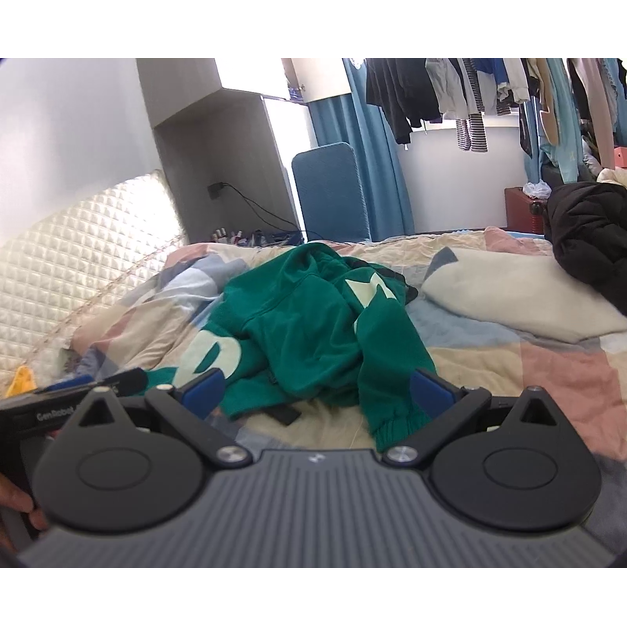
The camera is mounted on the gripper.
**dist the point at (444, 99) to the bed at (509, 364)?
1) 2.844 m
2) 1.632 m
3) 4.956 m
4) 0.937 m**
2

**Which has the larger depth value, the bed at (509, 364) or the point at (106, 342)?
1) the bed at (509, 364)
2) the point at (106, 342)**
2

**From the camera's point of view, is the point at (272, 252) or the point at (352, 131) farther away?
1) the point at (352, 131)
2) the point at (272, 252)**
1

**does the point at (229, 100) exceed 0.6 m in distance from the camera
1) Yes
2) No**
1

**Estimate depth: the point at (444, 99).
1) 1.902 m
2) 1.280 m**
2

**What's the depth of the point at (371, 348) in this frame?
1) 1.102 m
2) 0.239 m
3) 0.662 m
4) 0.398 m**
4

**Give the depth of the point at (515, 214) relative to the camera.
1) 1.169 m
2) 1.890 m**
2

